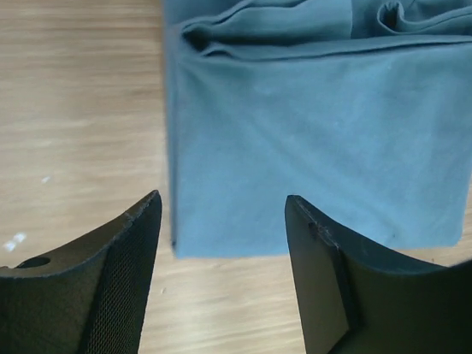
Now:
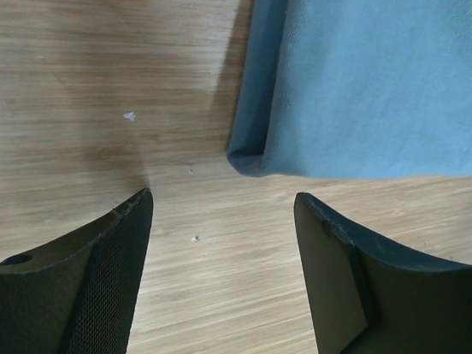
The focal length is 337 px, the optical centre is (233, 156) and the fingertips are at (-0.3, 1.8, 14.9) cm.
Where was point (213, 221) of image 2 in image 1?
[172, 280]
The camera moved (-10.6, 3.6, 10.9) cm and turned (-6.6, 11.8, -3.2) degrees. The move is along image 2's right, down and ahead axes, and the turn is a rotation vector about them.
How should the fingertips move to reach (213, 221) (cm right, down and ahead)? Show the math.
Match in image 1: (172, 280)
Lens distortion: small
Corrected for the turn = (172, 280) rotated by (6.6, -11.8, 3.2) degrees = (94, 238)
Shift in x = 94 − 213 = -119 px
Pixels from centre = 94 − 233 = -139 px
Depth = (focal length × move right − pixels from centre × move ahead) / shift = (337 × (-10.6) − (-139) × 10.9) / (-119) = (-3572.2 − (-1515.1)) / (-119) = -2057.1 / (-119) = 17.3 cm
Right of the camera = (x − centre x) × depth / focal length = (213 − 233) × 17.3 / 337 = -1.0 cm
Down from the camera = (y − centre y) × depth / focal length = (221 − 156) × 17.3 / 337 = 3.3 cm
Offset = (right, down, depth) − fingertips = (-1.0, 3.3, 17.3) − (-0.3, 1.8, 14.9) = (-0.7, 1.5, 2.4) cm
Would the fingertips close on that exact spot? no
